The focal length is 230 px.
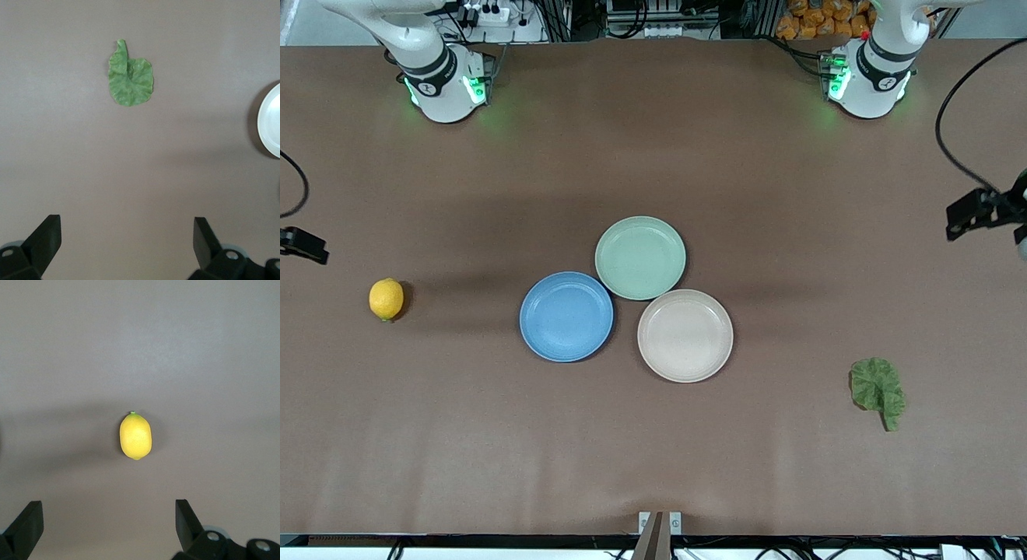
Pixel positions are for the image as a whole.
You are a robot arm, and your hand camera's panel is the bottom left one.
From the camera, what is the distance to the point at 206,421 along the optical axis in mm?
472

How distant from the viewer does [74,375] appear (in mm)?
437

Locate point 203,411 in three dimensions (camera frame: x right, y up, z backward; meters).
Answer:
(0.128, 0.018, -0.467)

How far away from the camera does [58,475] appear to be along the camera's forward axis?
0.473 meters

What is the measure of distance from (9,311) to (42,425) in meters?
0.224

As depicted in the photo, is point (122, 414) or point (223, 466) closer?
point (122, 414)

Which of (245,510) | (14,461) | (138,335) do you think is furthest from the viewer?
(245,510)

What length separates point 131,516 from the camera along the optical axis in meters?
0.501

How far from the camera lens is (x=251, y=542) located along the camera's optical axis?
0.336 ft

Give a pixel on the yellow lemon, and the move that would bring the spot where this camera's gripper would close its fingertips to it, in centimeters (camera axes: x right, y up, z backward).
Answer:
(135, 435), offset (1.4, 3.1, -25.3)

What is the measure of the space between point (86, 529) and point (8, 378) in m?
0.365

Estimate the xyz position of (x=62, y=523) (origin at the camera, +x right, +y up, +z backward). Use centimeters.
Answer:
(-17.4, -23.4, -49.4)

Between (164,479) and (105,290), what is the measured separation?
15.51 inches

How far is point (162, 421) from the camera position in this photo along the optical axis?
46.6 centimetres

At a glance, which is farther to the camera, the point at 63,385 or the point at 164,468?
the point at 164,468

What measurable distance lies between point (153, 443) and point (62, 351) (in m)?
0.258

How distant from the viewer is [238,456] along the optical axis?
1.609ft

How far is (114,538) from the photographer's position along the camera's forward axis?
1.666 ft
